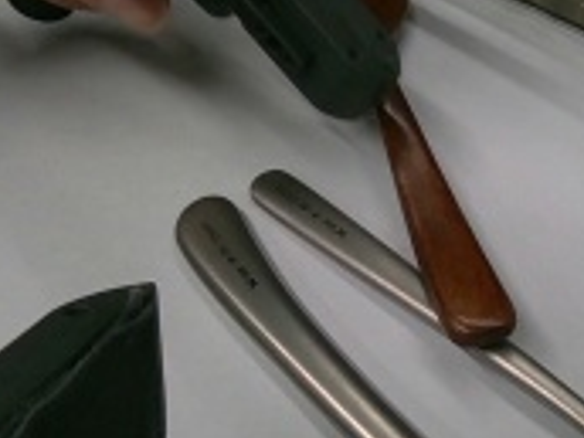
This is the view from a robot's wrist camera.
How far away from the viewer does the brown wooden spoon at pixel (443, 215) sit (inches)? 6.8 inches
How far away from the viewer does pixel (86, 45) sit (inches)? 11.2 inches
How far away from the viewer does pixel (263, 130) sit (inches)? 9.0 inches
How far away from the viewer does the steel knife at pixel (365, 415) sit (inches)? 6.1 inches
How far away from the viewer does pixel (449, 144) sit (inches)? 8.1 inches
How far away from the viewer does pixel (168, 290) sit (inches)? 7.7 inches
